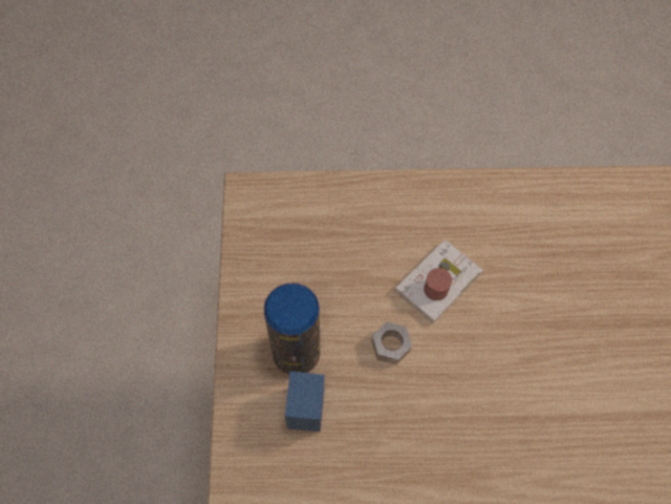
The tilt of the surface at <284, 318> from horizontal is 0°.
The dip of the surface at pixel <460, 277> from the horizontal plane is 0°.
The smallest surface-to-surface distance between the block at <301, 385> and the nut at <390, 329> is 0.07 m.
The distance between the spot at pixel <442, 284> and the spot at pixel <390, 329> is 0.08 m.
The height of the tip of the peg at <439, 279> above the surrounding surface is 0.03 m.
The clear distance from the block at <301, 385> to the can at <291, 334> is 0.01 m.
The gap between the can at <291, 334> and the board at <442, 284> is 0.11 m.
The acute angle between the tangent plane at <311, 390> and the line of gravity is 90°.
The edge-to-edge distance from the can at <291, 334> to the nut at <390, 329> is 0.06 m.
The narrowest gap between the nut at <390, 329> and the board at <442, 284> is 0.03 m.
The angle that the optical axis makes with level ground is 63°.
